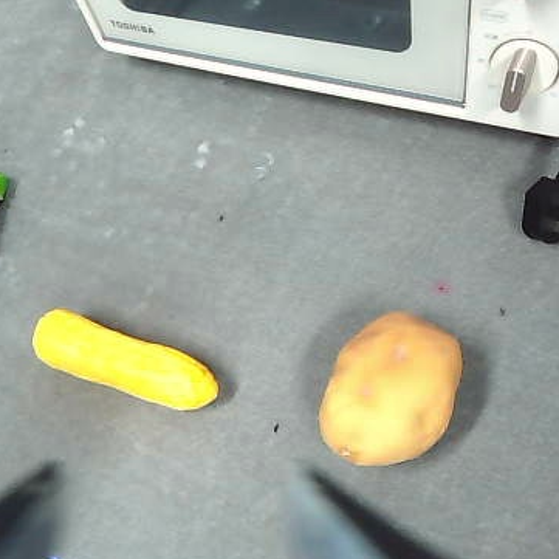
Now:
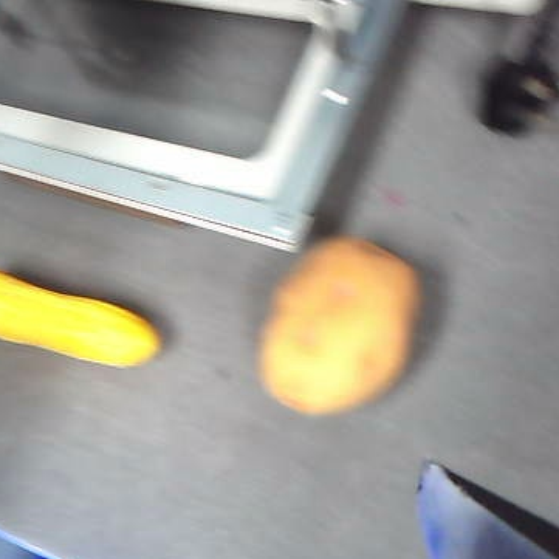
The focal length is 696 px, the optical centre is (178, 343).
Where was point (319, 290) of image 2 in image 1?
[378, 353]
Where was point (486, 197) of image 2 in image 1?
[526, 294]
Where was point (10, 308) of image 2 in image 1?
[89, 348]
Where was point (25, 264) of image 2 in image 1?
[103, 314]
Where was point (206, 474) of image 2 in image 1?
[254, 517]
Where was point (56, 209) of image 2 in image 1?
[135, 271]
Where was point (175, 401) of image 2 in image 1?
[230, 448]
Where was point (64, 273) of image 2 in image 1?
[136, 326]
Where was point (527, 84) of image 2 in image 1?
out of view
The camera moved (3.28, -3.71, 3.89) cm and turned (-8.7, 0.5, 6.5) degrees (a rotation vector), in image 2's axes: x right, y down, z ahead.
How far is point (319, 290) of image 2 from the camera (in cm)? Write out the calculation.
In image 1: (378, 353)
Lens distortion: small
With the camera's turn undone = (378, 353) rotated by (8.7, -0.5, -6.5) degrees = (368, 224)
Parallax in y = 224 - 290 = -66 px
Pixels from centre = 224 - 343 = -119 px
Depth = (focal length · move down - pixels from centre · move ahead) / parallax = (696 · (-3.71) - (-119) · 3.89) / (-66) = (-2582.16 - (-462.91)) / (-66) = -2119.25 / (-66) = 32.1 cm
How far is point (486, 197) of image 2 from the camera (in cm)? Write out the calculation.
In image 1: (526, 294)
Lens distortion: small
With the camera's turn undone = (526, 294) rotated by (8.7, -0.5, -6.5) degrees = (514, 146)
Parallax in y = 146 - 197 = -51 px
Pixels from centre = 146 - 343 = -197 px
Depth = (focal length · move down - pixels from centre · move ahead) / parallax = (696 · (-3.71) - (-197) · 3.89) / (-51) = (-2582.16 - (-766.33)) / (-51) = -1815.83 / (-51) = 35.6 cm
